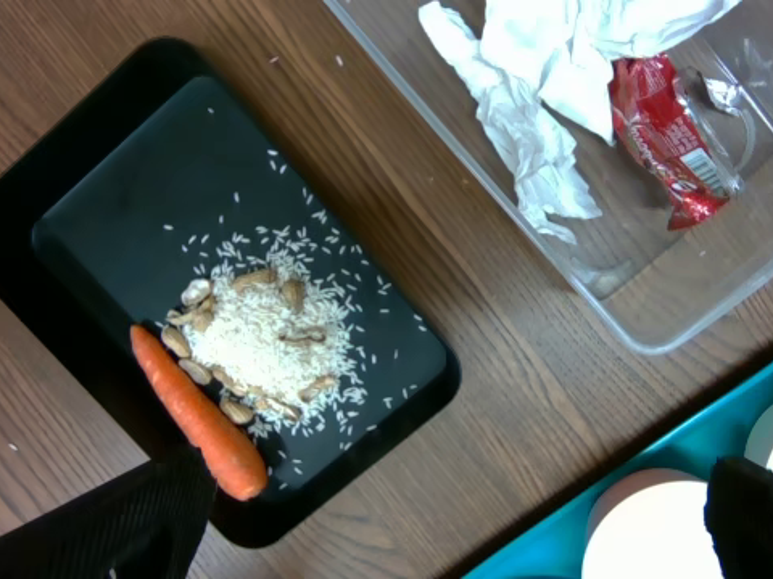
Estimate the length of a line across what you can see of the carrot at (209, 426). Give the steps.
Actual size ~ 13.1 cm
Opposite edges: (140, 326), (256, 494)
Size in the image = sqrt((256 - 140)**2 + (494 - 326)**2) = 204 px
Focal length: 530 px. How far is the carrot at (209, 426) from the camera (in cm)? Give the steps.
Depth = focal length * actual size / size in the image = 530 * 13.1 / 204 = 34.0 cm
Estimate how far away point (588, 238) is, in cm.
33.6
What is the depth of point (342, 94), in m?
0.329
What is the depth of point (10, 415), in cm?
35.4
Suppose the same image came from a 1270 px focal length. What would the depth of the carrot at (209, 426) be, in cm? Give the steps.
Depth = focal length * actual size / size in the image = 1270 * 13.1 / 204 = 81.6 cm
